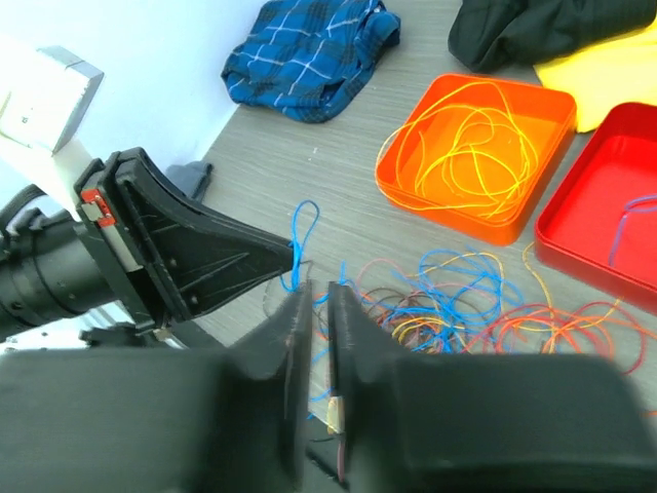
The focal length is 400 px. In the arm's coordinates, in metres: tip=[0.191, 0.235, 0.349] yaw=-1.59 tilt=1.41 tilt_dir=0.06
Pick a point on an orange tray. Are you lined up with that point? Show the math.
Orange tray: pixel (470, 163)
Where the gripper would land if lowered straight down: (467, 407)
Gap right in the image ≈ 0.053 m
Gap up in the image ≈ 0.295 m
Image right, in the arm's axes = (cos(yaw), sin(yaw)) = (cos(-1.59), sin(-1.59)) = (-0.019, -1.000)
Image up, in the arm's axes = (-sin(yaw), cos(yaw)) = (1.000, -0.019)
Move = gap right * image right + gap up * image up = 0.053 * (-0.019, -1.000) + 0.295 * (1.000, -0.019) = (0.294, -0.059) m
Goal = tip + move = (0.191, 0.235) + (0.294, -0.059) = (0.485, 0.176) m
Length of the move = sqrt(0.294^2 + (-0.059)^2) = 0.300 m
Lined up (within 0.02 m)? 0.300 >= 0.02, so no
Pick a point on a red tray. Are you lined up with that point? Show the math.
Red tray: pixel (614, 172)
Where the gripper would land if lowered straight down: (467, 407)
Gap right in the image ≈ 0.199 m
Gap up in the image ≈ 0.234 m
Image right, in the arm's axes = (cos(yaw), sin(yaw)) = (cos(-1.59), sin(-1.59)) = (-0.019, -1.000)
Image up, in the arm's axes = (-sin(yaw), cos(yaw)) = (1.000, -0.019)
Move = gap right * image right + gap up * image up = 0.199 * (-0.019, -1.000) + 0.234 * (1.000, -0.019) = (0.230, -0.203) m
Goal = tip + move = (0.191, 0.235) + (0.230, -0.203) = (0.421, 0.032) m
Length of the move = sqrt(0.230^2 + (-0.203)^2) = 0.307 m
Lined up (within 0.02 m)? 0.307 >= 0.02, so no
